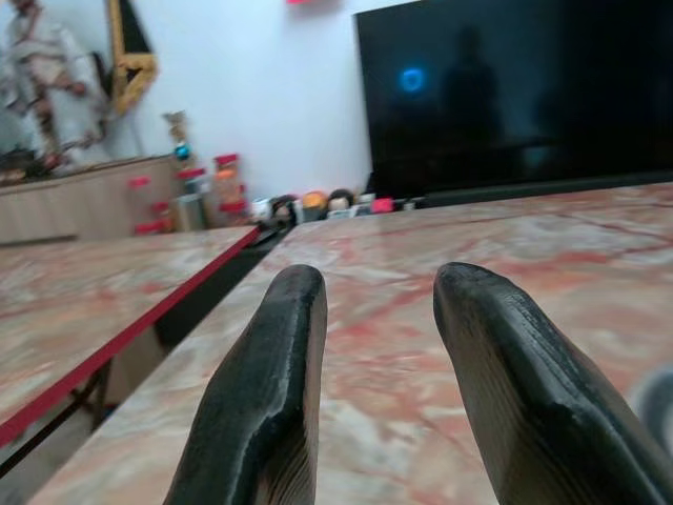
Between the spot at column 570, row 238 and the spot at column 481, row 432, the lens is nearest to the spot at column 481, row 432.
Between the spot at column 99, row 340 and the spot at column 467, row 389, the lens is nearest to the spot at column 467, row 389.
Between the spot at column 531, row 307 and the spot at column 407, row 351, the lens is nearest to the spot at column 531, row 307.
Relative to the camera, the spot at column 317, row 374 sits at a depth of 74 millimeters.
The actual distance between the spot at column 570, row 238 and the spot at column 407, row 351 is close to 360 millimeters.
